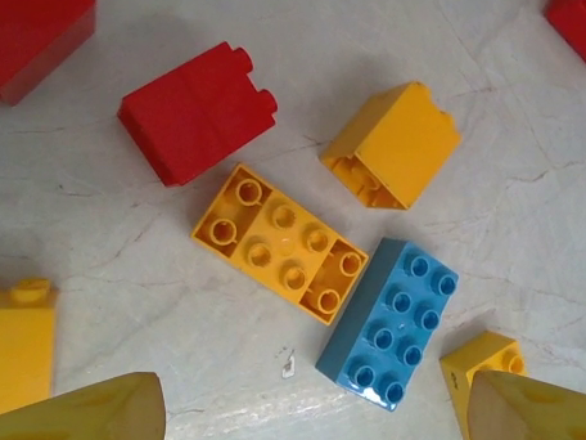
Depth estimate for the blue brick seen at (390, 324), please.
approximately 20.3 cm
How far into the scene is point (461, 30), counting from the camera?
approximately 23.3 cm
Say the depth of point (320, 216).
approximately 21.0 cm
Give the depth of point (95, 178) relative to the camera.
approximately 17.8 cm
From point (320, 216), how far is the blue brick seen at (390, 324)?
approximately 5.2 cm
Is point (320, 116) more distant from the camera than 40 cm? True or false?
false
